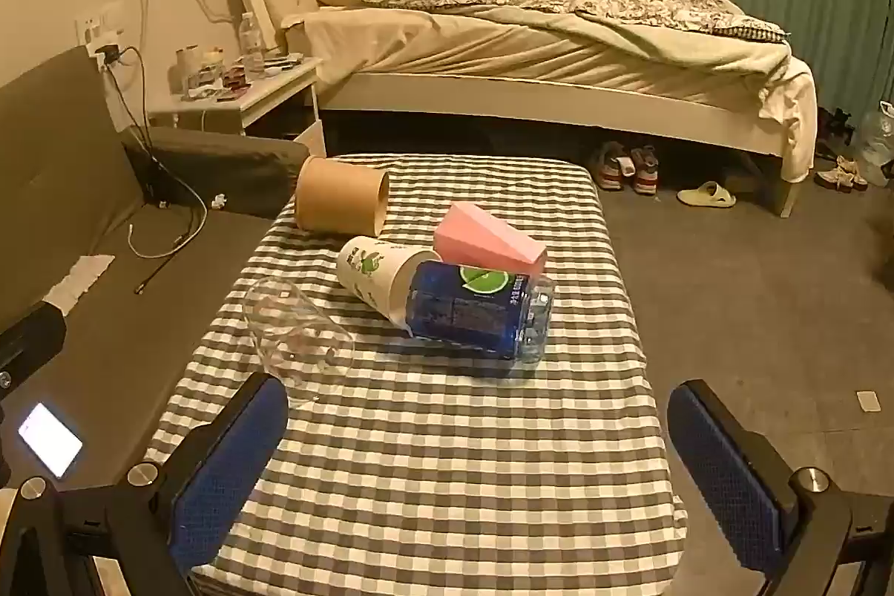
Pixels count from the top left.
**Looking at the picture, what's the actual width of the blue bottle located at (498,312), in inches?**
2.4 in

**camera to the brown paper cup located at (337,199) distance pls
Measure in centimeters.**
45.7 cm

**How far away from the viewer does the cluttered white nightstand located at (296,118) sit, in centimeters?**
146.9 cm

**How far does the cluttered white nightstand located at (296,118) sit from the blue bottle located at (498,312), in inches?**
55.2 in

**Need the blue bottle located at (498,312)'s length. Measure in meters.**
0.108 m

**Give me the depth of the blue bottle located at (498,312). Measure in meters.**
0.334 m

